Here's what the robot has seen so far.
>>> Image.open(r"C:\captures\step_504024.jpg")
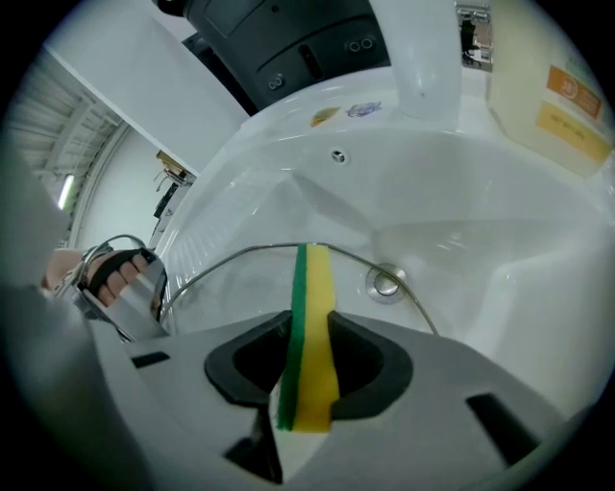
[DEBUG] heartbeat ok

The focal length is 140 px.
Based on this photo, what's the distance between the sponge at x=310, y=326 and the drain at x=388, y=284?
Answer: Around 0.142 m.
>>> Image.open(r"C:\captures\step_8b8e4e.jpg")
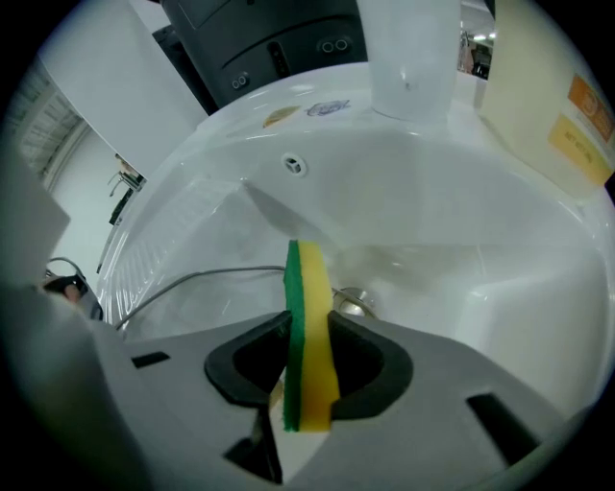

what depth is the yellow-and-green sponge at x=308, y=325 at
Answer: Around 0.098 m.
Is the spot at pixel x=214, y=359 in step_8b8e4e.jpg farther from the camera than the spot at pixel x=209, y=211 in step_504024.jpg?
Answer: No.
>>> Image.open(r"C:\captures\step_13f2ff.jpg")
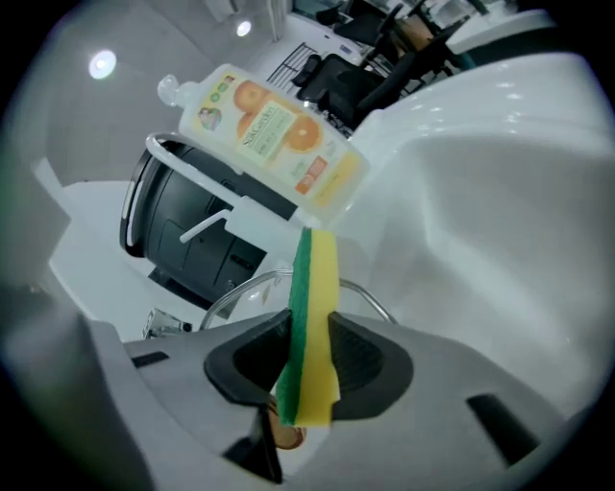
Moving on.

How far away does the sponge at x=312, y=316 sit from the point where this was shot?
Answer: Around 0.092 m.
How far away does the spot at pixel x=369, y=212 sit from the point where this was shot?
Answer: Around 0.164 m.
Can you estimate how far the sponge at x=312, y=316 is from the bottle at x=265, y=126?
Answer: Around 0.173 m.
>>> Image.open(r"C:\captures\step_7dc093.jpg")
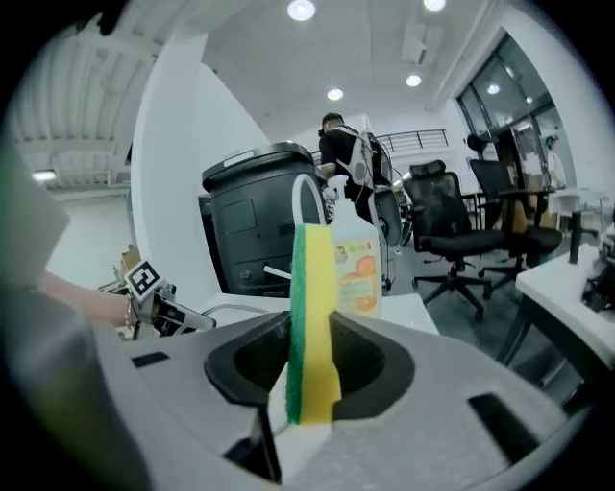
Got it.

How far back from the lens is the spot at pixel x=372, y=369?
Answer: Around 0.055 m.
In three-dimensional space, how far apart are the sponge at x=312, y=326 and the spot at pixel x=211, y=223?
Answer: Around 0.990 m.
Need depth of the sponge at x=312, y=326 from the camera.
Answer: Around 0.094 m.
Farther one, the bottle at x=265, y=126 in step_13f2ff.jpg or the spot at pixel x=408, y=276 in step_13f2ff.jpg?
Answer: The spot at pixel x=408, y=276 in step_13f2ff.jpg.
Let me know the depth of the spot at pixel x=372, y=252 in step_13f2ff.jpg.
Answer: Around 0.183 m.
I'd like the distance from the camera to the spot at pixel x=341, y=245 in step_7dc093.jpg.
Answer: Around 0.228 m.
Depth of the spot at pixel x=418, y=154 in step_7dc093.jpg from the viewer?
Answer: Around 4.214 m.
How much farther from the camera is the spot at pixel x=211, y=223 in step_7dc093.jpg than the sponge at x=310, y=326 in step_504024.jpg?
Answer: 0.734 m.
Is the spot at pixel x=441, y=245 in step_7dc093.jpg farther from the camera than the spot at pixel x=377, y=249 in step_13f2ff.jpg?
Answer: Yes.
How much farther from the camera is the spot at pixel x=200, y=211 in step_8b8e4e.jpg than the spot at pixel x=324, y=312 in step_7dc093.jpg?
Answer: 0.088 m.
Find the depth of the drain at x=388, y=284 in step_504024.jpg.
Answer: Around 0.185 m.
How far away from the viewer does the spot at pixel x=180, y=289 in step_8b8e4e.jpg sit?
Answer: Around 0.147 m.
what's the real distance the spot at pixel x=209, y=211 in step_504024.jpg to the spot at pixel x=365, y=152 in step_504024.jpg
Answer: Around 0.320 m.
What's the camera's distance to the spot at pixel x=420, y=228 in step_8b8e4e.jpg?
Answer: Around 0.103 m.
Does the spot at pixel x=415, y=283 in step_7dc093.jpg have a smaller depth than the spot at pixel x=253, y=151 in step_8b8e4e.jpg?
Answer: No.
